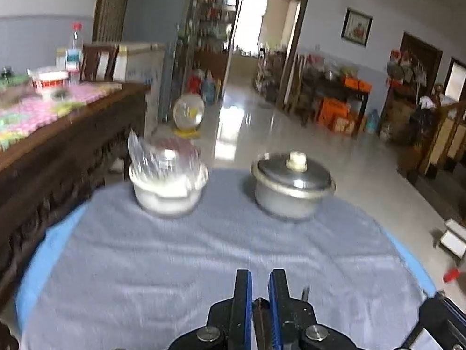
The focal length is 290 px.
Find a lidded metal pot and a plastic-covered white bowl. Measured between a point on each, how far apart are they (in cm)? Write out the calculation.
Lidded metal pot: pixel (294, 182), depth ≈ 66.8 cm
Plastic-covered white bowl: pixel (168, 182), depth ≈ 57.1 cm
Offset in the image plane ≈ 26.8 cm
Depth offset = 66.8 - 57.1 = 9.7 cm
Straight-line distance = sqrt(offset in the image plane^2 + depth offset^2) = sqrt(26.8^2 + 9.7^2) = 28.5 cm
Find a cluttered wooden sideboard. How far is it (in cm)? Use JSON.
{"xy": [23, 164], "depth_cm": 36.0}
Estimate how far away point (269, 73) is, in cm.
470.2
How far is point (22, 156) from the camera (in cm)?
35.3
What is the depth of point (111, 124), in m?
0.72
